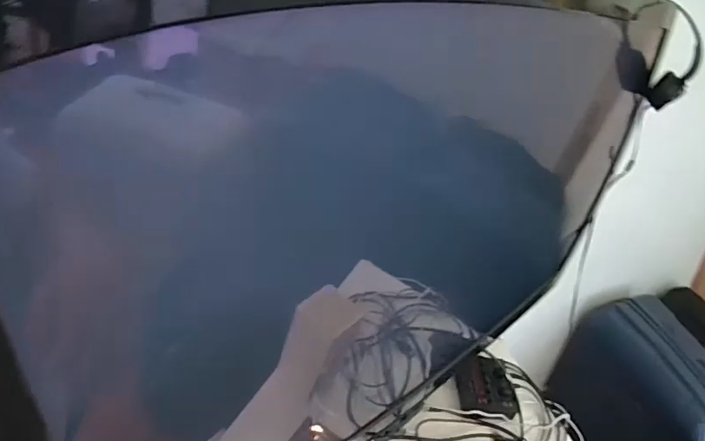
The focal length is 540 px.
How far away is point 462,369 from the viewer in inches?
37.10

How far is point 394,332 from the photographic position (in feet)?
3.264

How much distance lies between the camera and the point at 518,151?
186.8 cm

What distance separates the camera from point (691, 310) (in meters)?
1.563
